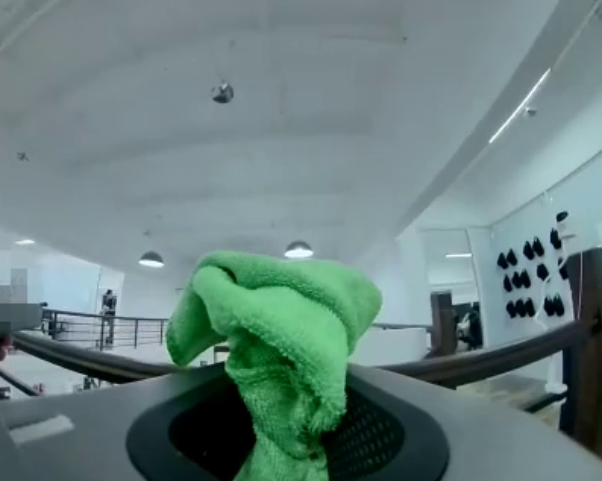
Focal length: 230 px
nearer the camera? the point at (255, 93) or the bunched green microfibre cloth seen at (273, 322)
Comparing the point at (255, 93) and the bunched green microfibre cloth seen at (273, 322), the smaller distance from the camera belongs to the bunched green microfibre cloth seen at (273, 322).
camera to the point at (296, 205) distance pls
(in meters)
Looking through the camera, the point at (296, 205) is about 4.62 m away.
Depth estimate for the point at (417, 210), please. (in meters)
The point at (417, 210) lies at roughly 2.28 m from the camera.
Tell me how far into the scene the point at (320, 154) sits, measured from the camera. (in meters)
Seen from the camera, the point at (320, 154) lies at a depth of 3.43 m.
